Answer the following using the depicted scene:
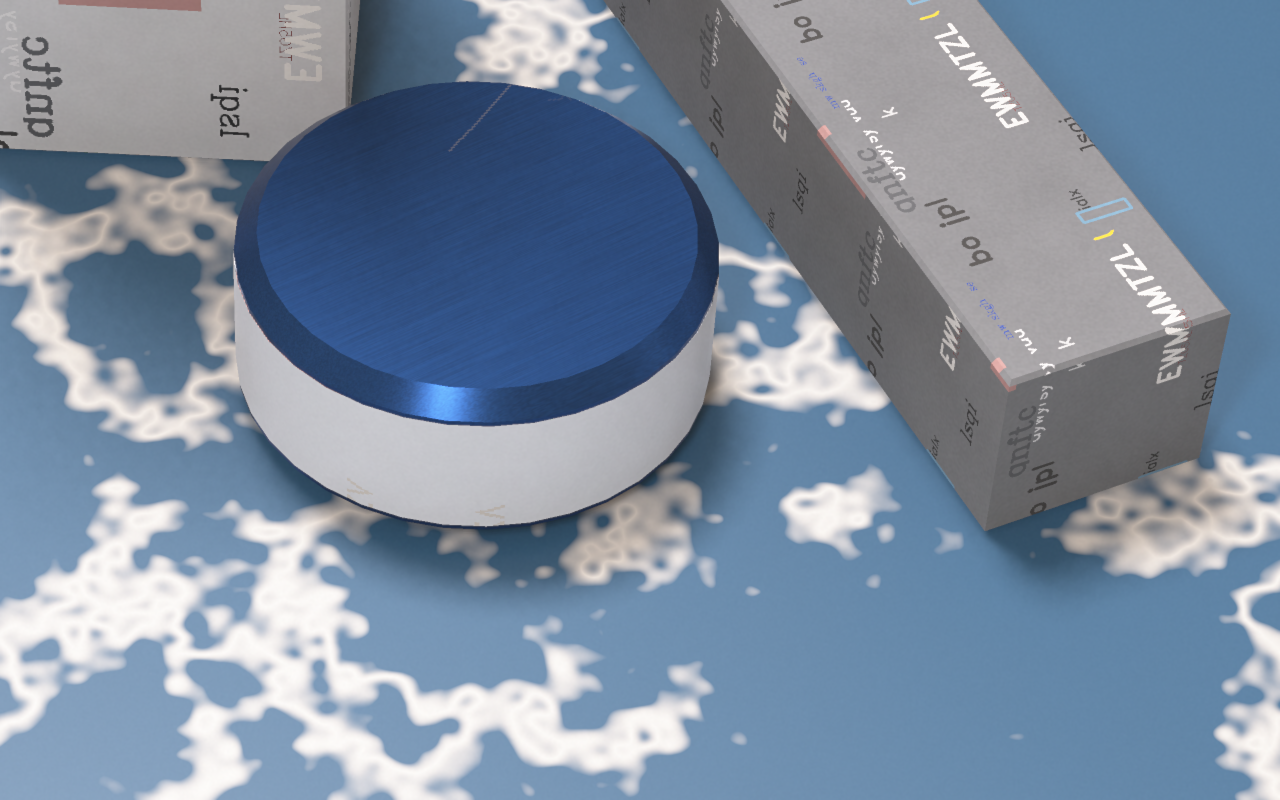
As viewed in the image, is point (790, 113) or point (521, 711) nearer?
point (521, 711)

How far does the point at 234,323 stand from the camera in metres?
0.757

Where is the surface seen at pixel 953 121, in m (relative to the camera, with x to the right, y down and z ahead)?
(0.056, -0.050, 0.748)

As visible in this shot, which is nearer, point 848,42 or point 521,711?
point 521,711

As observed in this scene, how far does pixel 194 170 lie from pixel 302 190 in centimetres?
5.9

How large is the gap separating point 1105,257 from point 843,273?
0.172 feet

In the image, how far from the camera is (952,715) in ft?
2.305

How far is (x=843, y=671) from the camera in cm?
70.8

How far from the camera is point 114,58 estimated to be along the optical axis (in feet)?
2.519

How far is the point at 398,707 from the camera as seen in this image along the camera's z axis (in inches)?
27.45

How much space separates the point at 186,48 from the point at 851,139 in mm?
124

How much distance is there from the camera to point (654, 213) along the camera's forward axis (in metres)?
0.732

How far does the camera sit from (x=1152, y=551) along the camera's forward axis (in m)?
0.731

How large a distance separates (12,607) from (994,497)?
17.0 cm

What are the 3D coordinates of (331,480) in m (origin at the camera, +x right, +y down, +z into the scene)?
(-0.053, 0.014, 0.722)

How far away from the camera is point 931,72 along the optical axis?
75.7cm

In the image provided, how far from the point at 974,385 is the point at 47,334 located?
16.9 cm

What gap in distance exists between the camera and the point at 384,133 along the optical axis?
0.743 meters

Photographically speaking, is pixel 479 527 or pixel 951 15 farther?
pixel 951 15

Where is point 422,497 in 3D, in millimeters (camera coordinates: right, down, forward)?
(-37, 17, 715)
